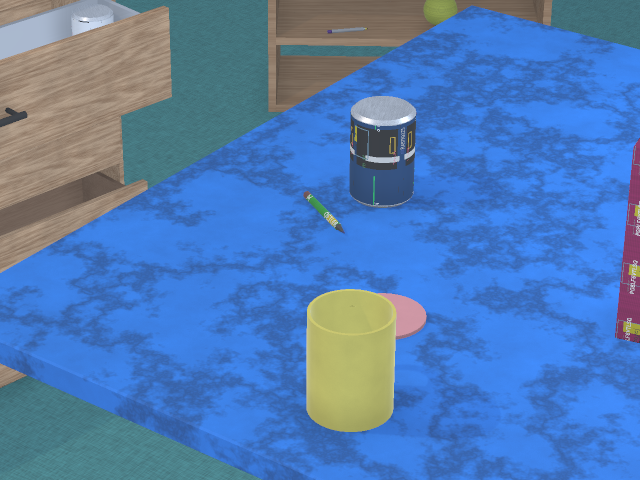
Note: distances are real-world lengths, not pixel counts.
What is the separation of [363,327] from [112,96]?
1.18 meters

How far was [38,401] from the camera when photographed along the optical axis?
10.185 ft

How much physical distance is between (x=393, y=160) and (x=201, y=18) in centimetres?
251.6

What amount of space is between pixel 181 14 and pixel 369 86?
2.21 m

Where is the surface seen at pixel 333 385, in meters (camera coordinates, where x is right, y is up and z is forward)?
(0.012, -0.134, 1.734)

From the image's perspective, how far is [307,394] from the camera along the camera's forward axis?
5.820 feet

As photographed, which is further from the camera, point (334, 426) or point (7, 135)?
point (7, 135)

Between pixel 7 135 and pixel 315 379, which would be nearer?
pixel 315 379

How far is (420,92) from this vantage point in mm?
2426

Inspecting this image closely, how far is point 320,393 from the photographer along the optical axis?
1748 millimetres

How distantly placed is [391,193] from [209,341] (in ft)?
1.13

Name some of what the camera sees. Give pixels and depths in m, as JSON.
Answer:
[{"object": "mug", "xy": [350, 361], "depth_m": 1.718}, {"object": "can", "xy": [382, 151], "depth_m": 2.108}]

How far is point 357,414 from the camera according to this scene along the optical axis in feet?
5.73

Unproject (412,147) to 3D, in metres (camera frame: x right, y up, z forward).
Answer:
(0.105, 0.105, 2.128)

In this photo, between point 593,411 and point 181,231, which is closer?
point 593,411

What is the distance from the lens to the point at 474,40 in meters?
2.58

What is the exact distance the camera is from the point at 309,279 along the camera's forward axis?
2.00 m

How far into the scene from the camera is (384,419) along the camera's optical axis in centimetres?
176.7
